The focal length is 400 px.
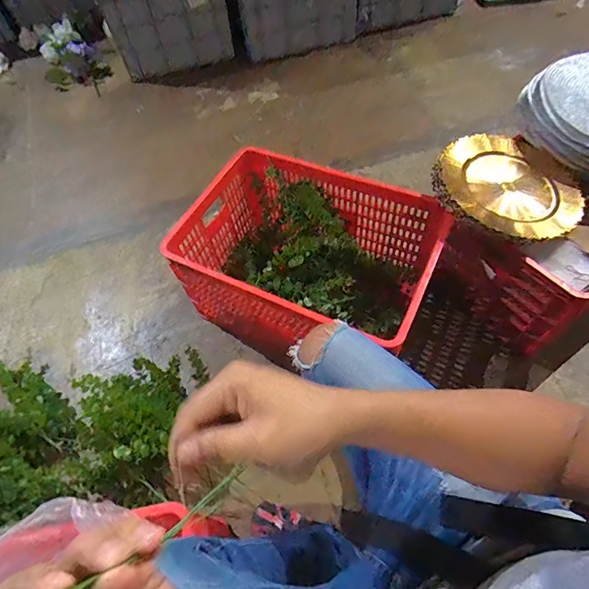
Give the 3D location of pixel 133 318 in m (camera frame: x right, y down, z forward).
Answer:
(-0.496, 0.074, 1.238)

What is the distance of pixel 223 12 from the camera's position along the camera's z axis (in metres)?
1.775

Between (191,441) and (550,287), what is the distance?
0.833 m

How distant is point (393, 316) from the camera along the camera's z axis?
3.609 feet

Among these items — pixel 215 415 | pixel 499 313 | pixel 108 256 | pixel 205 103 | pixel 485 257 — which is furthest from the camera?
pixel 205 103

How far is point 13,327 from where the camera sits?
4.063ft

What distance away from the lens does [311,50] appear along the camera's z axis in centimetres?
200.9

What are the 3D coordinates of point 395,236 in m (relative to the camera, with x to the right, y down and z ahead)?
(0.281, -0.161, 1.116)

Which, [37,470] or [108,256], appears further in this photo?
[108,256]

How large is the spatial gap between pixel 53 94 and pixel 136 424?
5.987 ft

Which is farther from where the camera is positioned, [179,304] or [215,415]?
[179,304]

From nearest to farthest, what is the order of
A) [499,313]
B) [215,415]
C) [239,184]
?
[215,415]
[499,313]
[239,184]

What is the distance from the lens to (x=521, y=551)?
1.317 ft

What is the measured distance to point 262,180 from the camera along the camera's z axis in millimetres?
1160

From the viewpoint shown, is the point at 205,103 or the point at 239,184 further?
the point at 205,103

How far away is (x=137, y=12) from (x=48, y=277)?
1230 mm

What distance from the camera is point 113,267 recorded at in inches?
54.14

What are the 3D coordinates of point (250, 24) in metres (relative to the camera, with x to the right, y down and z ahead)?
(-0.201, -1.252, 1.862)

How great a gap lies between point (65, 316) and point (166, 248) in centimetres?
54.8

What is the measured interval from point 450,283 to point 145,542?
1036 millimetres

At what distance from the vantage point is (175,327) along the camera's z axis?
1.195 meters

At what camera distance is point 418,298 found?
831 millimetres

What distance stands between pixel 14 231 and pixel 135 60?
3.266 feet
